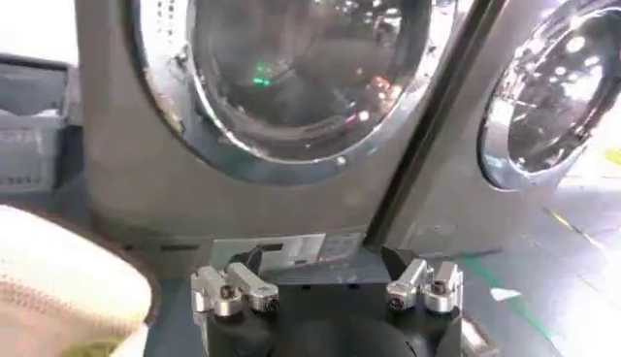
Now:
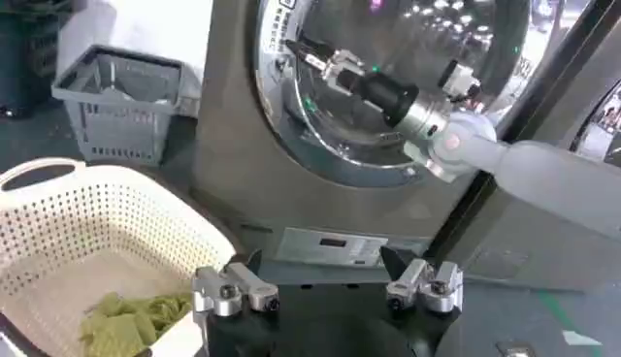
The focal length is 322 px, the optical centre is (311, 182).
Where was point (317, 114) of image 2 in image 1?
[229, 112]
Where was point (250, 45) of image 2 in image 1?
[134, 38]
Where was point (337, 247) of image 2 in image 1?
[273, 251]
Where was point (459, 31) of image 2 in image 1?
[369, 15]
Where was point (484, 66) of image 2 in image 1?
[398, 48]
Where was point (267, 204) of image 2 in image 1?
[188, 218]
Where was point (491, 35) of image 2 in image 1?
[399, 18]
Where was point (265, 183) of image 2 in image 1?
[181, 196]
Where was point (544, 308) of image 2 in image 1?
[474, 271]
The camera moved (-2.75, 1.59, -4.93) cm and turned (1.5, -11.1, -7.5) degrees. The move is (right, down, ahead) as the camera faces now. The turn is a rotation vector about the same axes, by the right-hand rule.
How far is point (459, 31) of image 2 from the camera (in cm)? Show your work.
Same point in image 1: (369, 15)
Lens distortion: small
With the camera's turn undone = (369, 15) rotated by (-1.5, 11.1, 7.5) degrees = (458, 29)
Disparity in y = 29 - 31 = -2 px, too small to triangulate
Depth ≈ 62.6 cm
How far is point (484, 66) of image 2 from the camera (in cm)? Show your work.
Same point in image 1: (398, 48)
Lens distortion: small
With the camera's turn undone = (398, 48) rotated by (-1.5, 11.1, 7.5) degrees = (486, 65)
Disparity in x = 486 - 484 = 2 px, too small to triangulate
Depth ≈ 67.2 cm
